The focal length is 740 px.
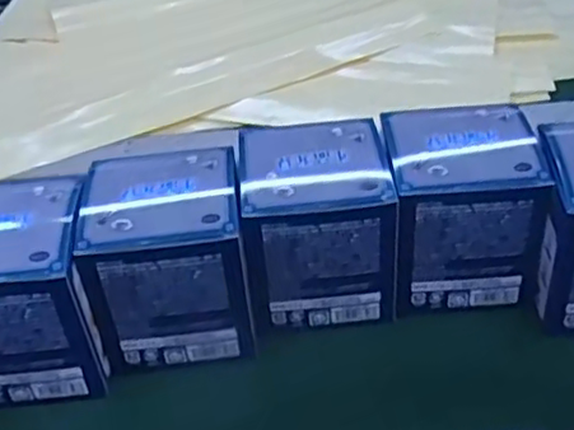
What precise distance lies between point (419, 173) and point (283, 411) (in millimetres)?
162

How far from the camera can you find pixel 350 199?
378mm

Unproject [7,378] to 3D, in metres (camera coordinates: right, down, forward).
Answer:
(-0.147, 0.086, 0.393)

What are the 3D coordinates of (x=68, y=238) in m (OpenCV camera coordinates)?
(-0.107, 0.011, 0.363)

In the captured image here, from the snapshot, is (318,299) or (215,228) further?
(318,299)

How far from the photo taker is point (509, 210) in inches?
15.21

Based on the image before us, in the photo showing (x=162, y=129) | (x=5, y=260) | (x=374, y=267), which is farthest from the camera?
(x=162, y=129)

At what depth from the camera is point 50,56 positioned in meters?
0.694

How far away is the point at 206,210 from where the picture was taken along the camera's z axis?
0.373m

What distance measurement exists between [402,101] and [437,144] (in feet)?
0.604

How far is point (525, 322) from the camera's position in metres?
0.430

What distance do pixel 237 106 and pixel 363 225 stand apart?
257 mm

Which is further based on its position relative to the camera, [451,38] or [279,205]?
[451,38]

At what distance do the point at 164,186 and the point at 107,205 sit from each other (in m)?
0.031

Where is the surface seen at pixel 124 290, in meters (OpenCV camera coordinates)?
(-0.083, 0.039, 0.378)

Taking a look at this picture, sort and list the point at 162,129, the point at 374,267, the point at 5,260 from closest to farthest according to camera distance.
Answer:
the point at 5,260 → the point at 374,267 → the point at 162,129

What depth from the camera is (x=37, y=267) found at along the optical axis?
354mm

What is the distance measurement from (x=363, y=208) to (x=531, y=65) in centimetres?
30.7

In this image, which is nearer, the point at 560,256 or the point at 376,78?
the point at 560,256

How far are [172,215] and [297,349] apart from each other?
11.8cm

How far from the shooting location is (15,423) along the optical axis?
442 millimetres

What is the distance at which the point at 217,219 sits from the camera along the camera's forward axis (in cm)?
36.7

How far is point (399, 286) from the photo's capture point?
0.416 meters
